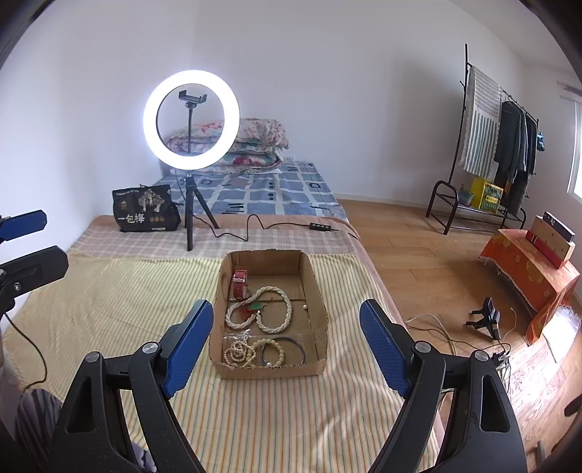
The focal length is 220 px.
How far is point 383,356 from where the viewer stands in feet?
0.266

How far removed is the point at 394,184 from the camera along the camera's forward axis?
5.944 feet

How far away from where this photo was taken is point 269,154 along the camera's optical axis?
1.226 metres

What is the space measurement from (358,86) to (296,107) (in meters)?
0.526

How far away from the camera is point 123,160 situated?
0.784 metres

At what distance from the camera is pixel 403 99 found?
4.549ft

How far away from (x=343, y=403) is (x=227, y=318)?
0.243 m

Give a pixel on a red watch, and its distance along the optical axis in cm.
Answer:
(239, 282), 39.0 cm

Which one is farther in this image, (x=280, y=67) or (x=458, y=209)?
(x=458, y=209)

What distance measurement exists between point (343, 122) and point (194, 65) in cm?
126.9

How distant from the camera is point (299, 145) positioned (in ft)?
5.375

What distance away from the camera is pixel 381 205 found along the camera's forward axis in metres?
1.859

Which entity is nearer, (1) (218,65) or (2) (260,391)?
(2) (260,391)

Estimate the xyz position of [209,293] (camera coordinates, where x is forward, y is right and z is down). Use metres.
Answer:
(0.436, -0.159, 0.107)

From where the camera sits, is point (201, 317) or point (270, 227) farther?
point (270, 227)

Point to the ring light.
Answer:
[191, 119]

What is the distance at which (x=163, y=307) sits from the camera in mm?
386

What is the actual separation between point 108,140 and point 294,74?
4.371 feet

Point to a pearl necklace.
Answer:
(261, 309)

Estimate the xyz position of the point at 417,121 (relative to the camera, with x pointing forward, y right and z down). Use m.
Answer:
(1.484, 1.125, -1.035)
